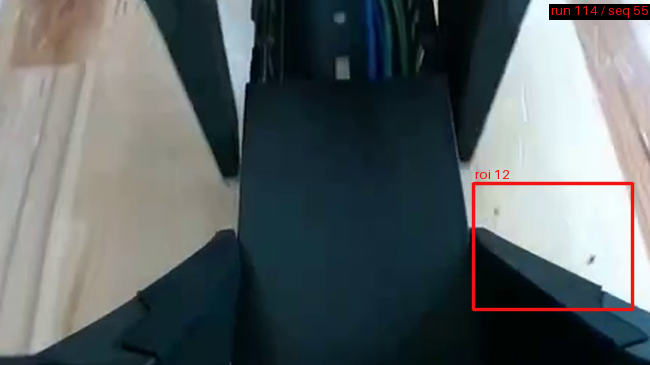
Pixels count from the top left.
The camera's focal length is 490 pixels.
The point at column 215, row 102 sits 4 in from the camera.
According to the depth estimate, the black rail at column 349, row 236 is 4 in from the camera.
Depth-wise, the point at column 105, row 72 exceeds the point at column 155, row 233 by 1 in.
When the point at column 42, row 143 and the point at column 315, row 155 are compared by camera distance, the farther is the point at column 42, row 143.
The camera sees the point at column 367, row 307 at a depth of 3 in.
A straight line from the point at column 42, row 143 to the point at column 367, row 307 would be 5 in long.
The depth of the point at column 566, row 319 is 3 in.
